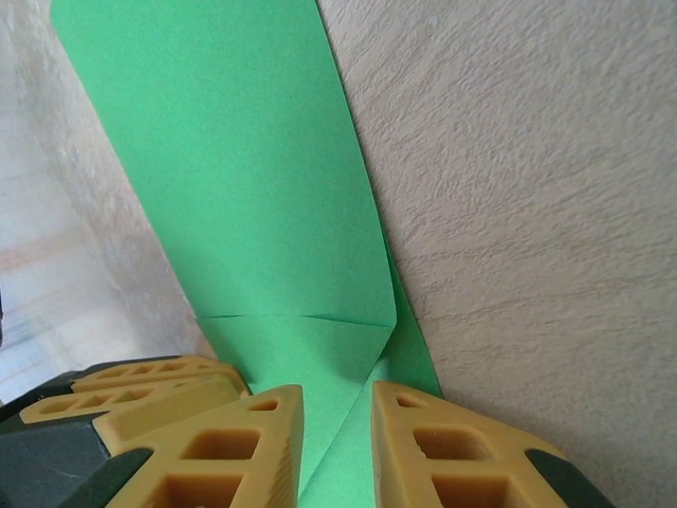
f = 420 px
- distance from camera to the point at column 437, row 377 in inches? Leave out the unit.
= 3.3
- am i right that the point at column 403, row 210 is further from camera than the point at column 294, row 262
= No.
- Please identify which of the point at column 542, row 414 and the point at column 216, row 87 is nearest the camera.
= point at column 542, row 414
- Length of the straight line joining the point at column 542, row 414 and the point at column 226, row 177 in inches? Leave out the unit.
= 3.4
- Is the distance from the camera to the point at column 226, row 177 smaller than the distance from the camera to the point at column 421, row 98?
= No.
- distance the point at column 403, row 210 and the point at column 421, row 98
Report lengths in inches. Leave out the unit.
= 0.8
